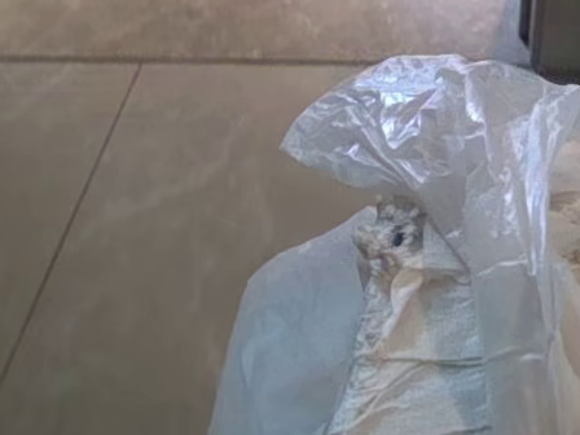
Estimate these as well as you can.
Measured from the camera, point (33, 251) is 1034mm away.
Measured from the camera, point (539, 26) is 1075mm away.
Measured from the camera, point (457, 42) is 1186mm away.
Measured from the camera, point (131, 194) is 1070mm away.
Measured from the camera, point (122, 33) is 1299mm away.
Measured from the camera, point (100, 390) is 895mm away.
